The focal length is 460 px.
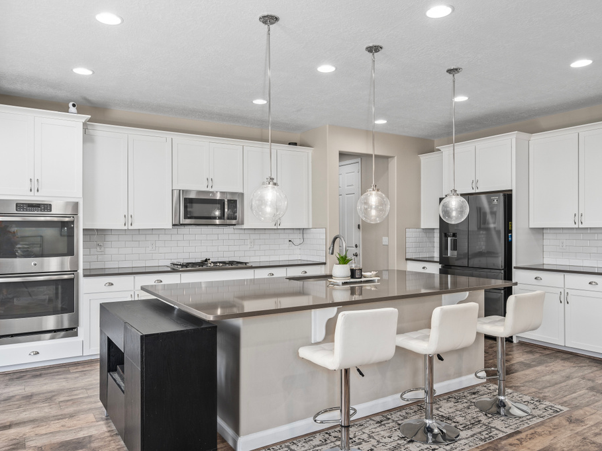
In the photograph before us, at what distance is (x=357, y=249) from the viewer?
7.06 m

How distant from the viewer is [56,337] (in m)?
4.33

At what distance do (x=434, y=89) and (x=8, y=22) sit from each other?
3.49 meters

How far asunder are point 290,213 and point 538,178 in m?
3.00

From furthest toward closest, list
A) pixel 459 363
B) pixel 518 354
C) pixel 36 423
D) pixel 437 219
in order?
pixel 437 219
pixel 518 354
pixel 459 363
pixel 36 423

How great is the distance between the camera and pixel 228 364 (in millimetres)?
2823

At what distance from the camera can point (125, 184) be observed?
4.94 m

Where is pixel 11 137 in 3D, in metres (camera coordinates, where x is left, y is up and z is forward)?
(2.60, 0.79, 4.12)

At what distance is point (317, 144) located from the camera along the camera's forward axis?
6.10m

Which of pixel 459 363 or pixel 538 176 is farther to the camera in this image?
pixel 538 176

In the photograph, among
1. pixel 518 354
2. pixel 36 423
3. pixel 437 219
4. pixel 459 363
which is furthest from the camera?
pixel 437 219

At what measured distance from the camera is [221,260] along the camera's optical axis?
232 inches

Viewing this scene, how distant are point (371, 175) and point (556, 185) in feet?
8.33

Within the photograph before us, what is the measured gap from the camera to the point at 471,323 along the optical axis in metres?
2.92

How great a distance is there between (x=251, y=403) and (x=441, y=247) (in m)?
3.97

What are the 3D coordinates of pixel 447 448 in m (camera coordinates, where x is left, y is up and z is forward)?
(-0.88, -1.34, 2.76)

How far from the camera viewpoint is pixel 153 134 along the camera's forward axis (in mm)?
5078

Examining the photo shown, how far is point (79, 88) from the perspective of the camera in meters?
4.32

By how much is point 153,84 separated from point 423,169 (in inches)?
159

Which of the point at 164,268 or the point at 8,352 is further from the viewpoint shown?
the point at 164,268

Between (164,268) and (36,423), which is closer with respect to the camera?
(36,423)

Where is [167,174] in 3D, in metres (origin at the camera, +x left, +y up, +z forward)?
(1.50, 0.58, 5.18)

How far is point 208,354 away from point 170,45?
7.24 ft
